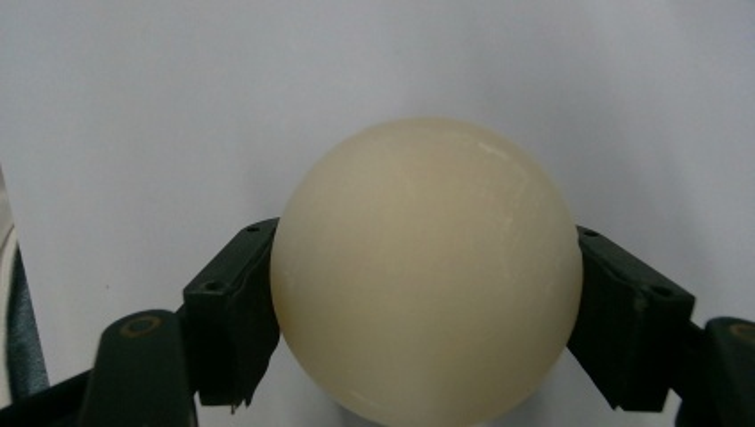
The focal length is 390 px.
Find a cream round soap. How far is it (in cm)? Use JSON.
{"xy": [426, 264], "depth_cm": 7.0}
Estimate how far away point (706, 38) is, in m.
0.114
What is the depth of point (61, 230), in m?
0.112
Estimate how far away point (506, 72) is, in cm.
11.4
